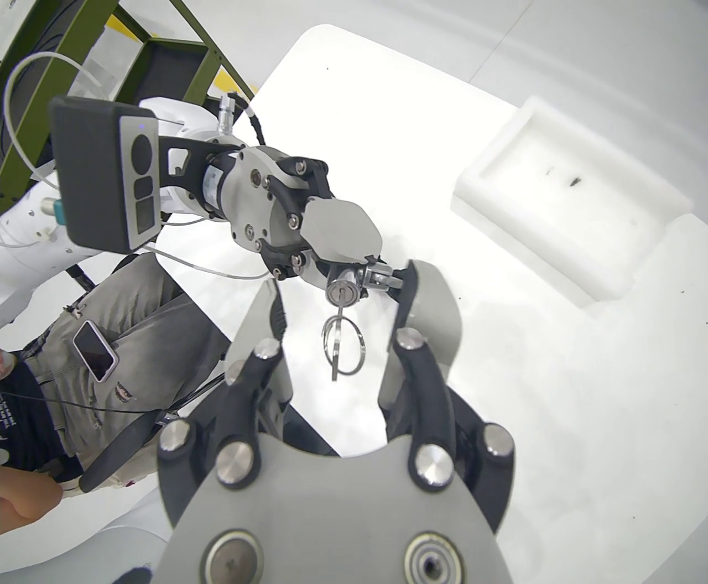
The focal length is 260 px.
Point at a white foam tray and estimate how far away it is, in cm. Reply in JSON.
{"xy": [564, 191], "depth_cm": 35.2}
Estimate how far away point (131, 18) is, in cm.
76.4
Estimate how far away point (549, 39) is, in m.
0.966
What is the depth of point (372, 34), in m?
1.169
